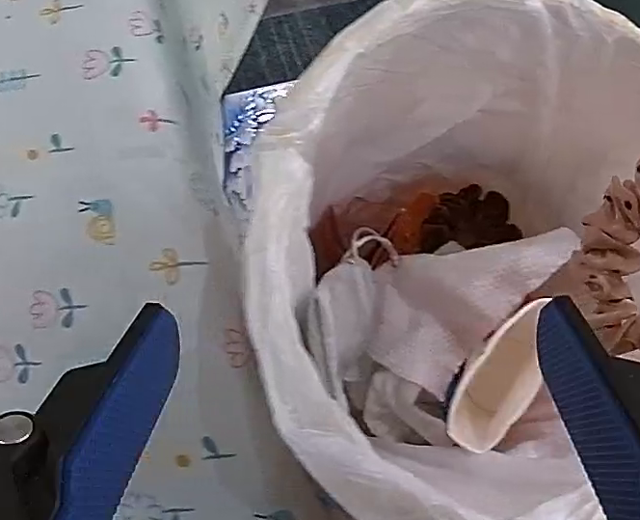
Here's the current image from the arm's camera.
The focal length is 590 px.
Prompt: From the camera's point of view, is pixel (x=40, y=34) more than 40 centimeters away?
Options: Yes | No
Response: No

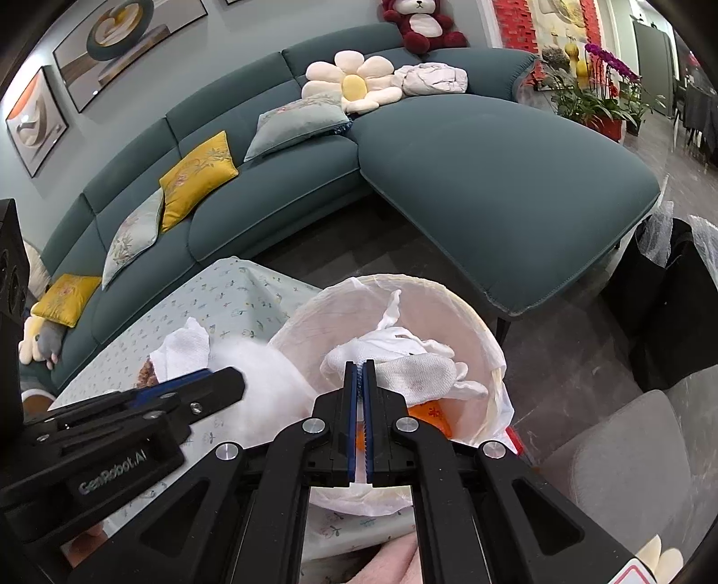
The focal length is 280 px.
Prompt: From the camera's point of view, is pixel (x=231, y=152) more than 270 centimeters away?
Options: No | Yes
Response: No

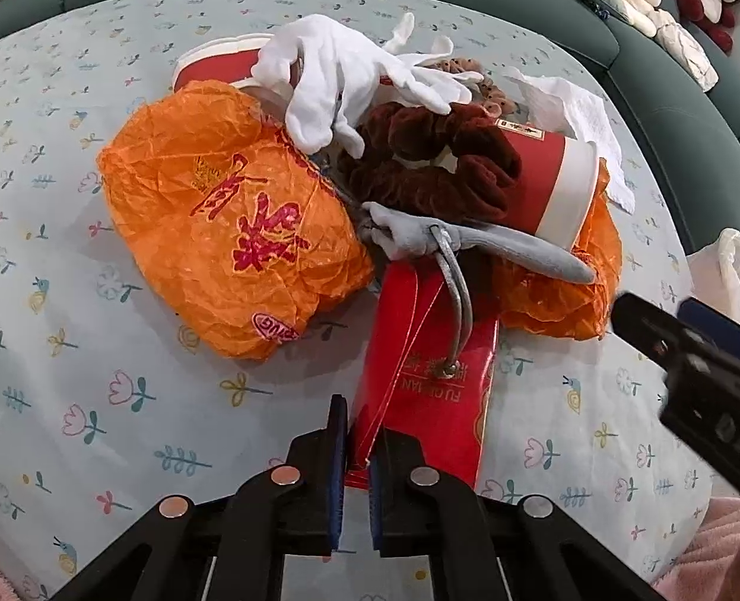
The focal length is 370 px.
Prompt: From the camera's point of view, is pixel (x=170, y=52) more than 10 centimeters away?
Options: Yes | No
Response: Yes

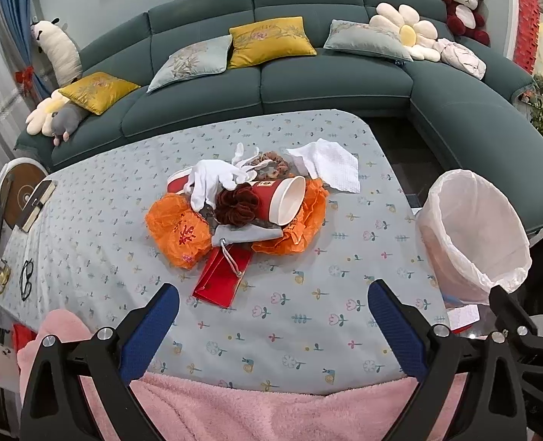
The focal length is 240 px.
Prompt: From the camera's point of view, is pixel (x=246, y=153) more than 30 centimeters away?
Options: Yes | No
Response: Yes

